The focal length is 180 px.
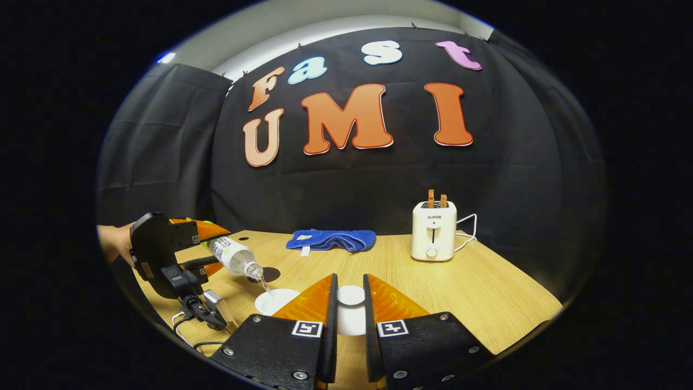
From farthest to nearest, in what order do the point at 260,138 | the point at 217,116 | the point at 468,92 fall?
the point at 217,116, the point at 260,138, the point at 468,92

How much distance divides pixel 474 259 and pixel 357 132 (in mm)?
588

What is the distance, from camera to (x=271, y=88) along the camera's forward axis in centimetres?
69.5

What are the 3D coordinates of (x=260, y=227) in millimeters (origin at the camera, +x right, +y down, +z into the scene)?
(-443, 162, 786)

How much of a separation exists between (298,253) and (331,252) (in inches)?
4.46

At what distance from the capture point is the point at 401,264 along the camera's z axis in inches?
15.81

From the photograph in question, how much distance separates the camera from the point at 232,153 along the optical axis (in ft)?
2.608

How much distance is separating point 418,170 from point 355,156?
0.741 feet

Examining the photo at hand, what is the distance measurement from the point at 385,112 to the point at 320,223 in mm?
543

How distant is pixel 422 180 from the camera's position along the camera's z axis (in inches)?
21.34

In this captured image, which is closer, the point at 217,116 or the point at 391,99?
the point at 391,99

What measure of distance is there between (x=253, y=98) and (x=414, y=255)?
1180 mm

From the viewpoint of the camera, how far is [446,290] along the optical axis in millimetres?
245

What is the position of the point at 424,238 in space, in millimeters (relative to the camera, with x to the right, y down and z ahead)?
(186, 107, 379)

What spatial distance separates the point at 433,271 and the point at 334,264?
26.3 cm

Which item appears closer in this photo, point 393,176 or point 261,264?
point 261,264

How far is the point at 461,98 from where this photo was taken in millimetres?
416

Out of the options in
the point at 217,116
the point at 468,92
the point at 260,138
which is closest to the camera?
the point at 468,92

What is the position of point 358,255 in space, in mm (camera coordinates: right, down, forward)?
(31, 192, 498)

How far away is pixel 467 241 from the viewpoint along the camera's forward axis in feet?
1.436

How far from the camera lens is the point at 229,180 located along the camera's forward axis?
0.813 metres

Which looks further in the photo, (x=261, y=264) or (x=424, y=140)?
(x=424, y=140)

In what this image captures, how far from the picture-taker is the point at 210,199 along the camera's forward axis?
0.851 m
